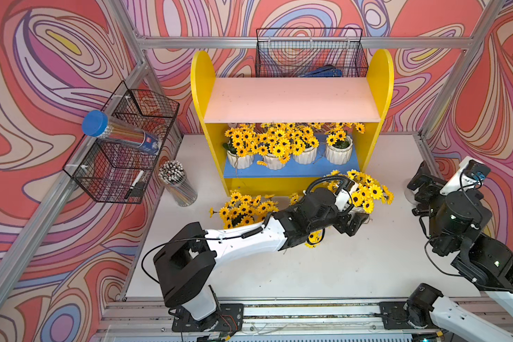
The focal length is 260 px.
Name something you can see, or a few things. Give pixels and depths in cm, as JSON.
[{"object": "blue capped pencil tube", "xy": [96, 123], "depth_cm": 63.4}, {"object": "blue object in rear basket", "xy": [328, 71], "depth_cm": 90.4}]
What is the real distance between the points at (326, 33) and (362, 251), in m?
0.778
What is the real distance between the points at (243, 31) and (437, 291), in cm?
99.2
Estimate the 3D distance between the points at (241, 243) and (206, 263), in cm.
8.2
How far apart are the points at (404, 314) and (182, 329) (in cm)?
63.9
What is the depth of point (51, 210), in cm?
56.1
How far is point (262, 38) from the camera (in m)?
0.913
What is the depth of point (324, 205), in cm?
58.5
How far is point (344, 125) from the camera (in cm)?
82.6
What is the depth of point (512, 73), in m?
0.765
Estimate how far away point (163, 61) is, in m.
0.974
